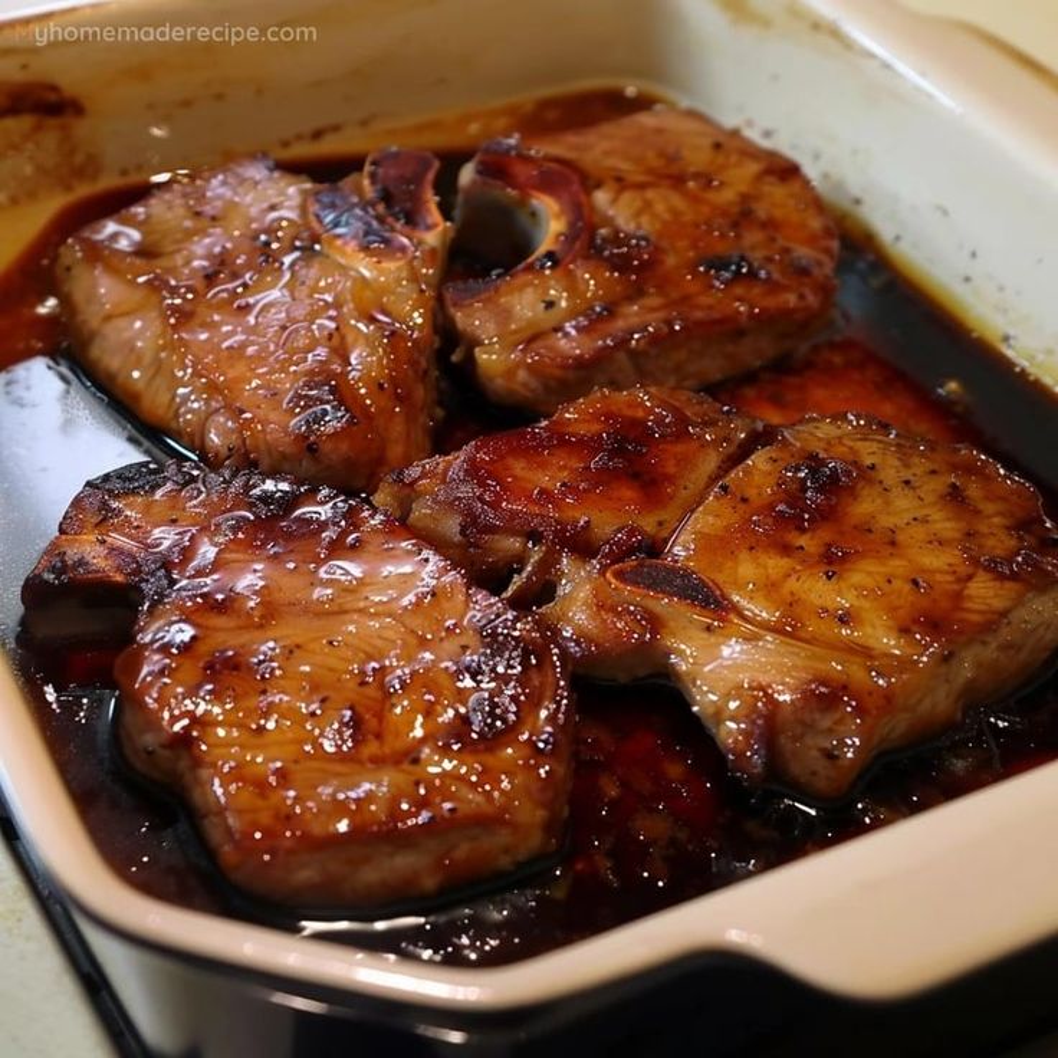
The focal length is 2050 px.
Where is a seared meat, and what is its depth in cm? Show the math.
Location: (316, 684)
Opposite edges: (71, 508), (554, 848)
Apparent size = √((554 - 71)² + (848 - 508)²) = 591 px
True size ≈ 12.5 cm
Distance = focal length × true size / apparent size = 2050 × 12.5 / 591 = 43.4 cm
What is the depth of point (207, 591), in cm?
45.2
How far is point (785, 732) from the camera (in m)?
0.443
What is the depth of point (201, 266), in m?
0.549
